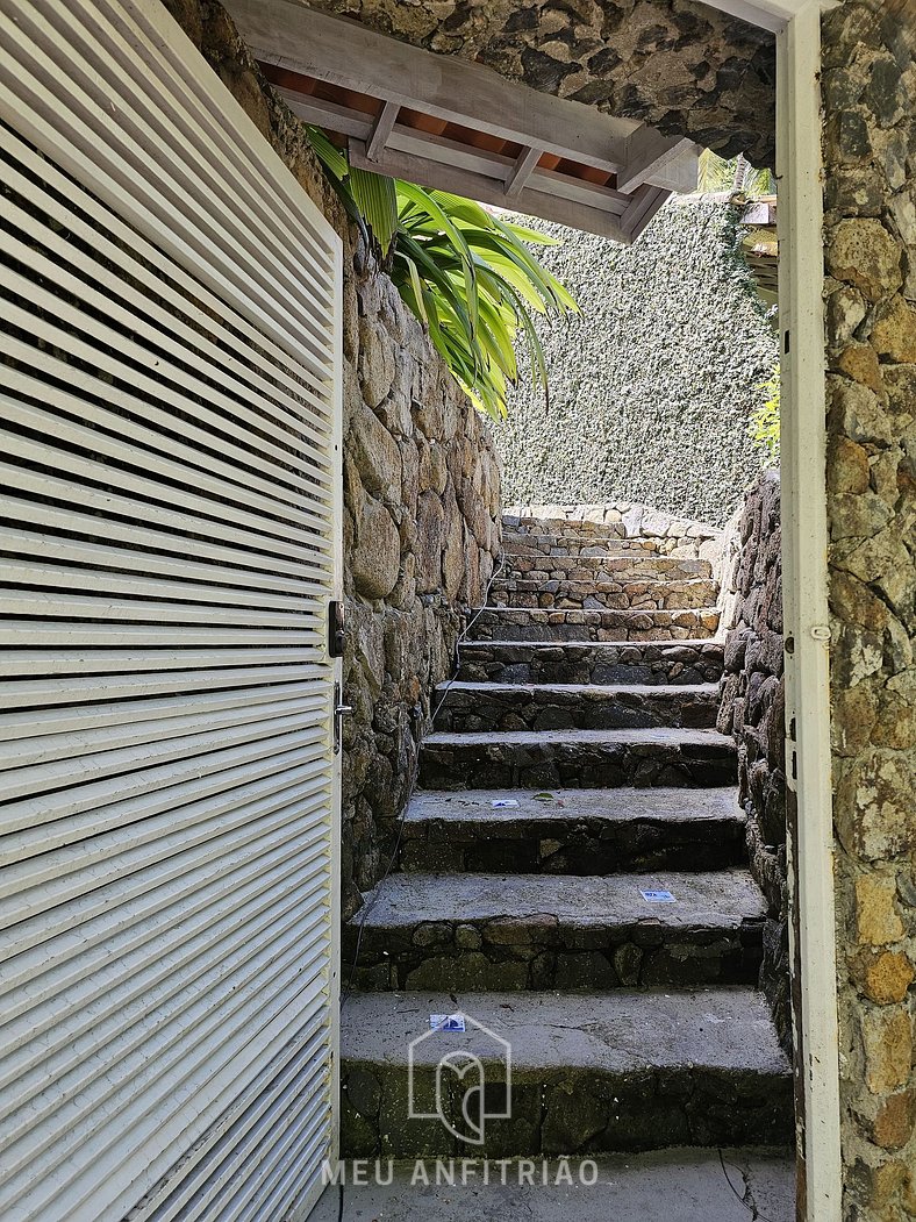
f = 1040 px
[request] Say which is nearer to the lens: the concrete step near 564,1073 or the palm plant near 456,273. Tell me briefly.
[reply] The concrete step, it seems.
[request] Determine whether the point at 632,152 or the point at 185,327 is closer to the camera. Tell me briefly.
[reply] That's the point at 185,327.
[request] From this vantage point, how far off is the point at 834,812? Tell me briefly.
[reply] I'd estimate 1.81 m.
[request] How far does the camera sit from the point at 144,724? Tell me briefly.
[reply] Roughly 1.75 m from the viewpoint.
